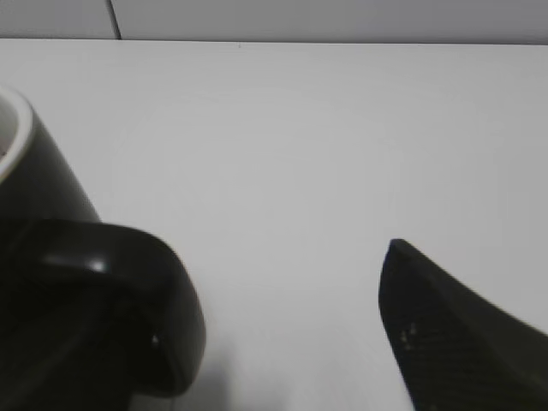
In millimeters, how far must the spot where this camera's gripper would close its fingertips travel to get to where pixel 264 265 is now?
49

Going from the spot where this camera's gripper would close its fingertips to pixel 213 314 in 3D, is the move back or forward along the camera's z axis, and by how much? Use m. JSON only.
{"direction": "forward", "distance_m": 0.034}

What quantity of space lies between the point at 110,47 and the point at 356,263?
271 mm

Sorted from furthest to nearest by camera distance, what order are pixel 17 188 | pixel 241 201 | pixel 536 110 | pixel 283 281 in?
pixel 536 110
pixel 241 201
pixel 283 281
pixel 17 188

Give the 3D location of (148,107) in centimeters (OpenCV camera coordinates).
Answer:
(-8.0, -5.2, 26.5)

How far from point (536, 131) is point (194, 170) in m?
0.18

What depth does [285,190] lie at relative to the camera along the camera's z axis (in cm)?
20.2

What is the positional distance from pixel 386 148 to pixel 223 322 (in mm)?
125

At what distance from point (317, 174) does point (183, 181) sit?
0.220 feet

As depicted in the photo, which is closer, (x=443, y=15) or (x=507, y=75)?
(x=507, y=75)

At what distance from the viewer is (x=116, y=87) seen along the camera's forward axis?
0.29 m

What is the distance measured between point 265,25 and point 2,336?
0.961 feet

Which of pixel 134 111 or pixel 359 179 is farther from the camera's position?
pixel 134 111

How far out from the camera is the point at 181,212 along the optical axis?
19.4 centimetres

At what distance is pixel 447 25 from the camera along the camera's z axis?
0.31 meters

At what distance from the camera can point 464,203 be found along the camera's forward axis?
19.0 centimetres

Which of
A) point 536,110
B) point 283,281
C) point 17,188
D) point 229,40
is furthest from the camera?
point 229,40

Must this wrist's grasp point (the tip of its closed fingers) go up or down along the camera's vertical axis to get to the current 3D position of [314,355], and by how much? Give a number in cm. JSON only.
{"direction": "down", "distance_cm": 3.0}

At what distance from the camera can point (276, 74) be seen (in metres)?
0.29

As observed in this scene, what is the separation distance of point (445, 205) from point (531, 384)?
0.14 m

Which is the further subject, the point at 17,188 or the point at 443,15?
the point at 443,15

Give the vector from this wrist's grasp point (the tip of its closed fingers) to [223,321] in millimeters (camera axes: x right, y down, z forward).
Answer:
(-18, 22, 31)

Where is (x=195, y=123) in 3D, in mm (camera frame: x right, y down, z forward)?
(-47, -39, 249)

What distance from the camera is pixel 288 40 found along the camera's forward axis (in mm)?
332

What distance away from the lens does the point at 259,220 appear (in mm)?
188

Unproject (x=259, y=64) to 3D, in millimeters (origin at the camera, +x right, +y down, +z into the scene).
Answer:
(-12, -89, 301)

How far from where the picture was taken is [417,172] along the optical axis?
0.677 ft
